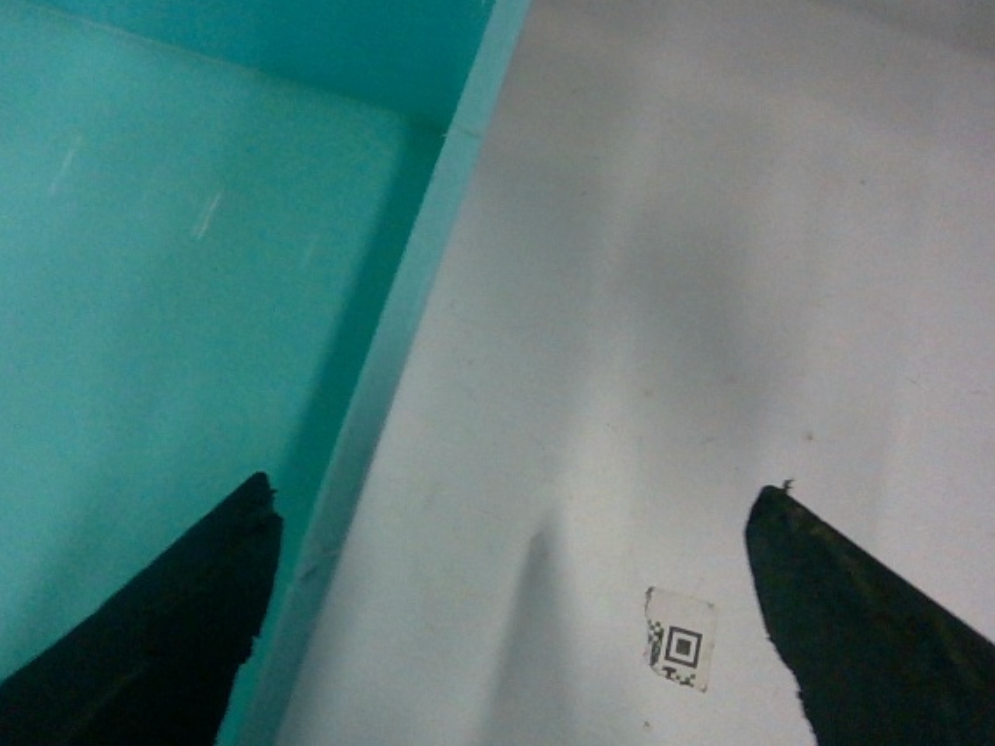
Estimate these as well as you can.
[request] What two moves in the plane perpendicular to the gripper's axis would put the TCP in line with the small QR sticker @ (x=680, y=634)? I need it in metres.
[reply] 0.045 metres to the right, 0.069 metres down.
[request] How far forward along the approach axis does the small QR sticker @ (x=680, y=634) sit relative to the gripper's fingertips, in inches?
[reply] 1.2 inches.
